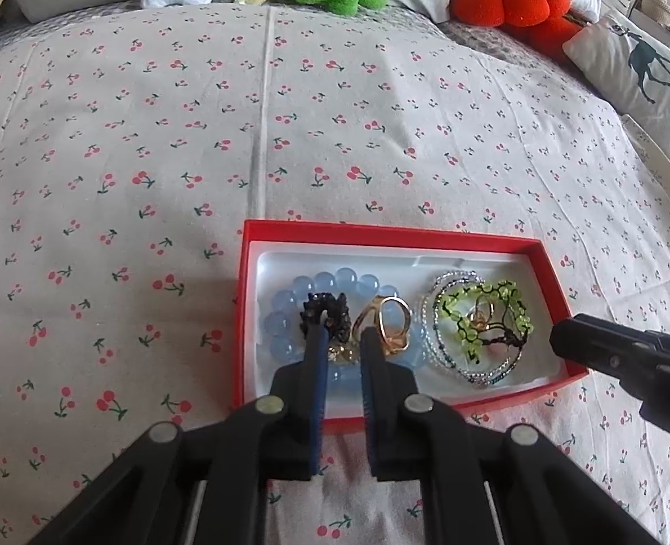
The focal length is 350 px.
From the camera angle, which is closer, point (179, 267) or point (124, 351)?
point (124, 351)

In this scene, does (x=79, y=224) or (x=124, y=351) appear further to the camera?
(x=79, y=224)

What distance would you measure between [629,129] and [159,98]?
752 mm

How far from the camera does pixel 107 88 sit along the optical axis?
0.242 meters

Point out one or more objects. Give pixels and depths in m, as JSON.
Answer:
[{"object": "shallow red box", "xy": [539, 258], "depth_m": 0.191}]

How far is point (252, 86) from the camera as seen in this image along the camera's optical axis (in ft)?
0.923

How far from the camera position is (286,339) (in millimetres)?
146

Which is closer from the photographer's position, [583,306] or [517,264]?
[517,264]

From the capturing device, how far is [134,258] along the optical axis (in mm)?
185

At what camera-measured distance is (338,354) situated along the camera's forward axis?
5.75 inches

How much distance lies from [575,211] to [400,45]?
0.275m

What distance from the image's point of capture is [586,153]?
0.373m

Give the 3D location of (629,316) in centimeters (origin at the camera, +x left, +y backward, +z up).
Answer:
(-28.3, -24.4, -4.8)

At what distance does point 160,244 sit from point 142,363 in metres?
0.075

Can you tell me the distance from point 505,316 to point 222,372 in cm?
15.5

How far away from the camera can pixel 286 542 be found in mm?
128

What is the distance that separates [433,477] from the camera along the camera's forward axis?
5.5 centimetres

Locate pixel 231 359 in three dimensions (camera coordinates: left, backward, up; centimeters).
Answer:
(5.4, -17.3, -4.6)
